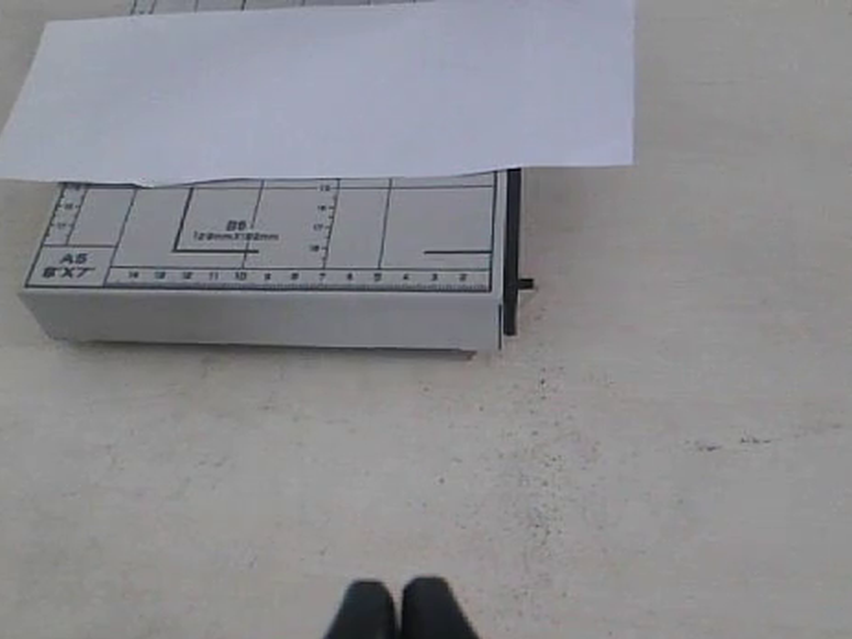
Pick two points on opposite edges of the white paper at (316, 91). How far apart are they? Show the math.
Real size ≈ 25.8 cm
Opposite edges: (16, 102), (633, 81)
Size in the image = √((633 − 16)² + (102 − 81)²) = 617 px
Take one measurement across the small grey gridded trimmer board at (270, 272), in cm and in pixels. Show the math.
Real size ≈ 6.3 cm
Opposite edges: (270, 180), (270, 344)
Size in the image = 344 − 180 = 164 px
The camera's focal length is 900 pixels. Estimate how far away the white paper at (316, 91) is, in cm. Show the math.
Distance = focal length × real size ÷ size in the image = 900 × 25.8 ÷ 617 = 37.6 cm
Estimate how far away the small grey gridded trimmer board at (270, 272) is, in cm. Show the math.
Distance = focal length × real size ÷ size in the image = 900 × 6.3 ÷ 164 = 34.6 cm
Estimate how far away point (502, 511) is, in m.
0.308
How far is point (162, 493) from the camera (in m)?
0.326
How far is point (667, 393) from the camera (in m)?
0.325
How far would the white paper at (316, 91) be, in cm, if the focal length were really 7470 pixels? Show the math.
Distance = focal length × real size ÷ size in the image = 7470 × 25.8 ÷ 617 = 312.4 cm
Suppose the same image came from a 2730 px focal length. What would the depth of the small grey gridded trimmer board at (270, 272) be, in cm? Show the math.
Distance = focal length × real size ÷ size in the image = 2730 × 6.3 ÷ 164 = 104.9 cm
